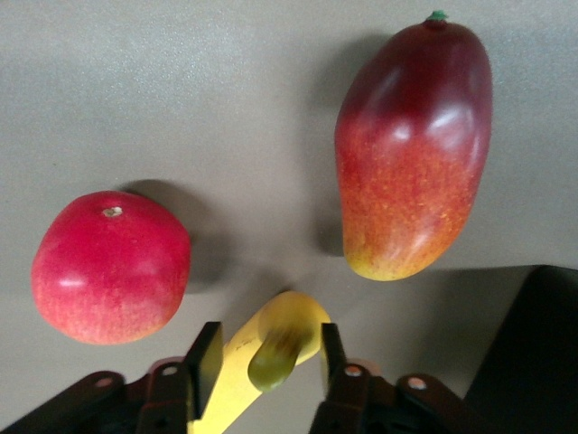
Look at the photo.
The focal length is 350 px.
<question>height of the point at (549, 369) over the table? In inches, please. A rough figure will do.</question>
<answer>2</answer>
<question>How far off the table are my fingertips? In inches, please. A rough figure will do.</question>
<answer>3</answer>
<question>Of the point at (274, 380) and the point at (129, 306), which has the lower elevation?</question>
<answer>point at (129, 306)</answer>
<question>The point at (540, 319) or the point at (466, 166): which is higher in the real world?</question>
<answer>point at (466, 166)</answer>
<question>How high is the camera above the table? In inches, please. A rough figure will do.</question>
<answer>8</answer>
